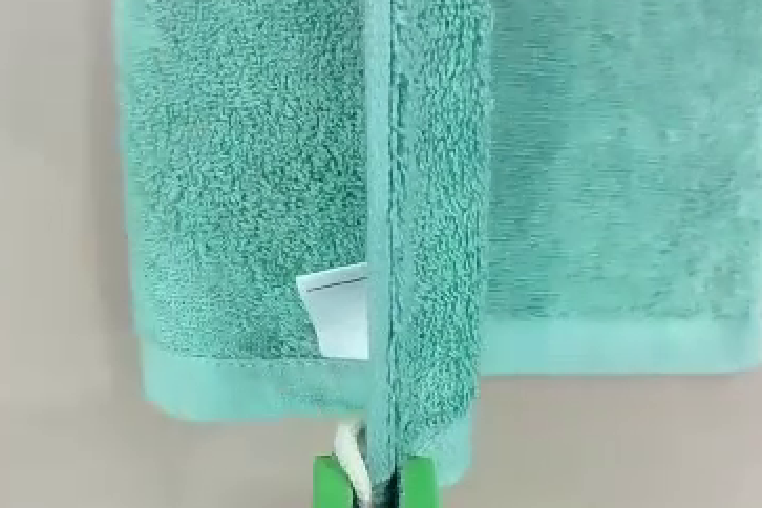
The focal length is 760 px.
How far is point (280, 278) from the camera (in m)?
0.211
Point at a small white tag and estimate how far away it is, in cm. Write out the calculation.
Pixel: (334, 294)
Endpoints: (331, 270), (334, 358)
Span in pixels = sqrt((334 - 331)**2 + (358 - 270)**2) = 88 px
Physical span ~ 2.6 cm
Distance = focal length * physical span / span in pixels = 760 * 2.6 / 88 = 22.5 cm
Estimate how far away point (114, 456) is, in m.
0.244
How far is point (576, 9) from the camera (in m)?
0.194
